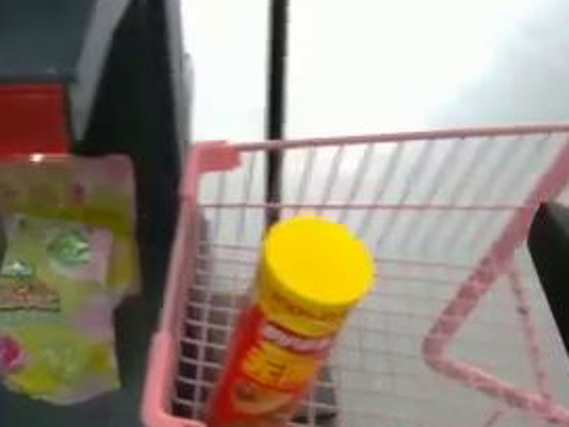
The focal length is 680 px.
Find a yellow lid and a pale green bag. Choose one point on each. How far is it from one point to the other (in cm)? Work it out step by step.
Yellow lid: at (316, 262), depth ≈ 40.7 cm
Pale green bag: at (47, 281), depth ≈ 60.8 cm
Offset in the image plane ≈ 21.0 cm
Depth offset = 60.8 − 40.7 = 20.1 cm
Straight-line distance = √(offset in the image plane² + depth offset²) = √(21.0² + 20.1²) = 29.1 cm
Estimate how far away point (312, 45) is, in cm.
217.7
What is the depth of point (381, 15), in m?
2.26
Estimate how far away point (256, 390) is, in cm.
47.5
